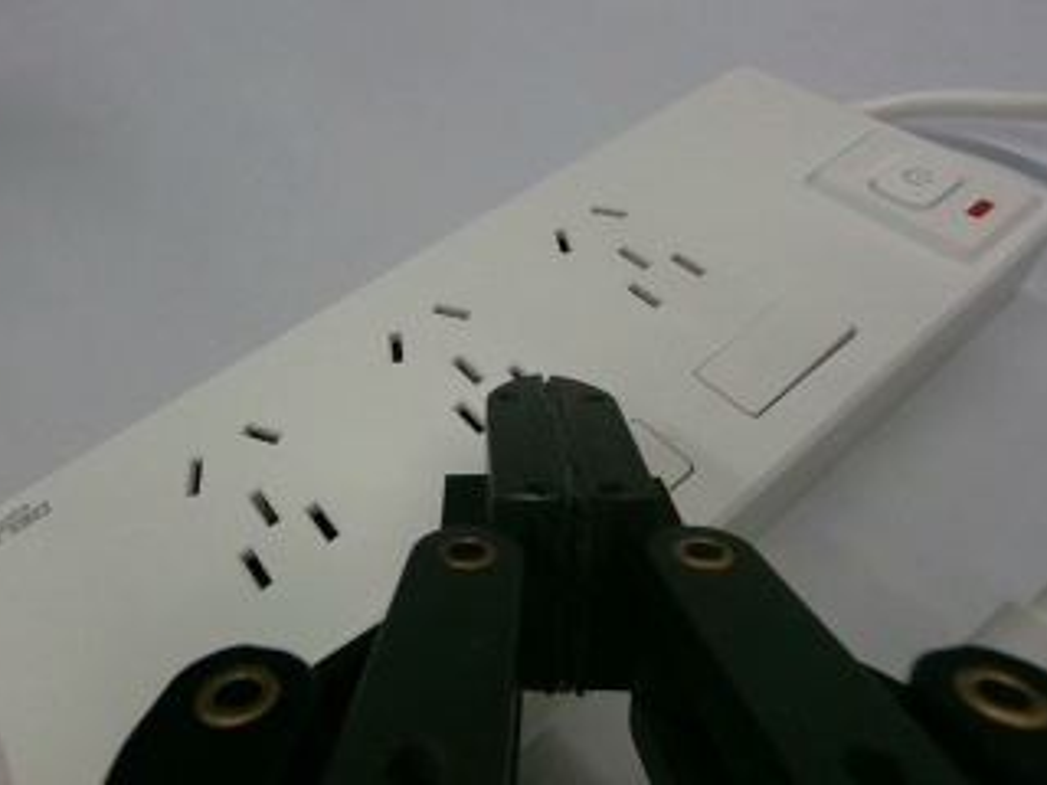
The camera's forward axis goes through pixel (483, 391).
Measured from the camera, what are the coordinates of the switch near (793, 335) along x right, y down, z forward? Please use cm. (5.7, -1.0, 13.0)
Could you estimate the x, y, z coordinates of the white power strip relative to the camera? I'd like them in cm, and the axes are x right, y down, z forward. (5.3, -2.4, 14.1)
